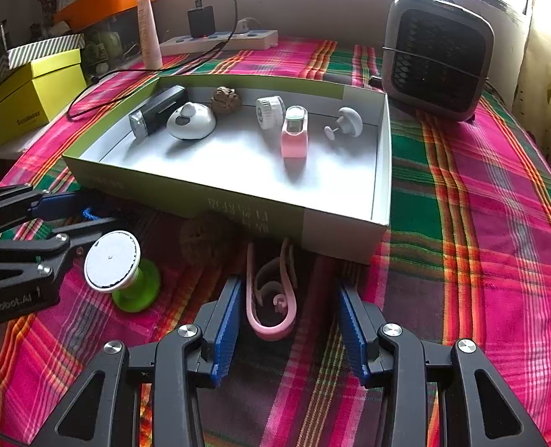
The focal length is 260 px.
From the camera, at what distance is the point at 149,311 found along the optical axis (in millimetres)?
121

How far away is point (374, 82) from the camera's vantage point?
27.4cm

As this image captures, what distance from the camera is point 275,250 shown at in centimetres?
13.8

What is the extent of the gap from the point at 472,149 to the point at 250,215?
231 millimetres

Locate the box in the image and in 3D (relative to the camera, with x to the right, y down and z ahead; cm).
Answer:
[260, 218], at (-0.7, -0.3, 12.6)

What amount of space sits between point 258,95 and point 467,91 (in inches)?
8.51

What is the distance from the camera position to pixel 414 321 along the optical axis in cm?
11.1

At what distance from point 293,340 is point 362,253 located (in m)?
0.05

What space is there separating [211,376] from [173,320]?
2.42 inches

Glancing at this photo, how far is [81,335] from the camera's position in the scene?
10.9 centimetres

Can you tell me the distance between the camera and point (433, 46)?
172 mm

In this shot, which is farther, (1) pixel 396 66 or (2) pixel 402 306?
(1) pixel 396 66

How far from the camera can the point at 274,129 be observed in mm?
208

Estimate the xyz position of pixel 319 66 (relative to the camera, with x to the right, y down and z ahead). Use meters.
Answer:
(0.062, -0.225, 0.318)

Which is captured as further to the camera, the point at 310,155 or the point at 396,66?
the point at 396,66

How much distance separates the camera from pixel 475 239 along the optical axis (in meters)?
0.14

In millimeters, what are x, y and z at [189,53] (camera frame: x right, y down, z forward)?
(-175, -336, 411)

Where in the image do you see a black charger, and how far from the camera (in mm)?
(201, 22), 379 mm

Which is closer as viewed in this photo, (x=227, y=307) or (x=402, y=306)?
(x=227, y=307)
